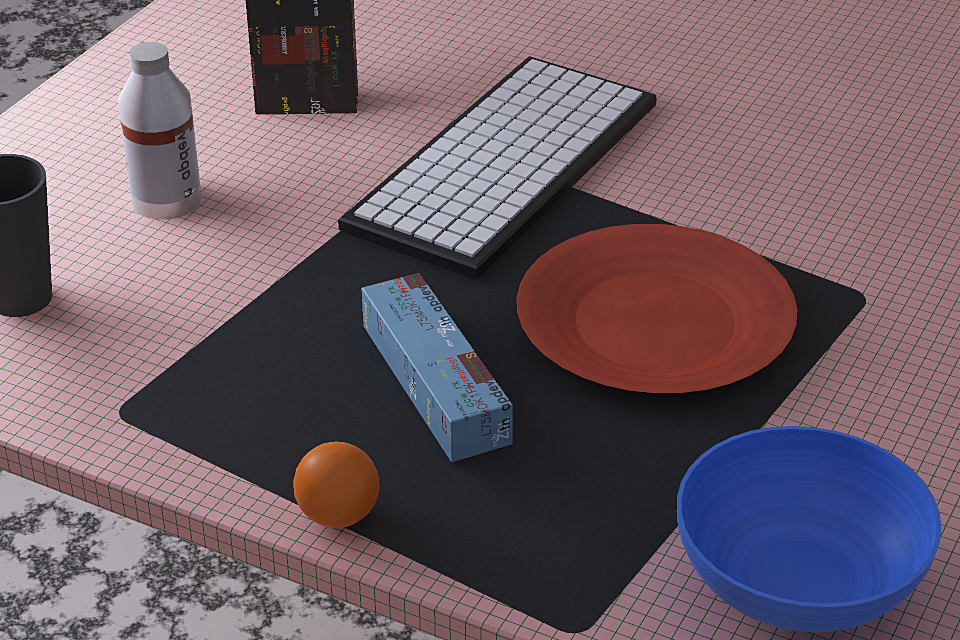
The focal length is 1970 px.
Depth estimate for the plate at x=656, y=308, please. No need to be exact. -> 5 feet
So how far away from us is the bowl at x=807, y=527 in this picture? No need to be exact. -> 4 feet
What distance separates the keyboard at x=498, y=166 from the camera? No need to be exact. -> 5 feet
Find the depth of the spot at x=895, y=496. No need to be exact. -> 4 feet
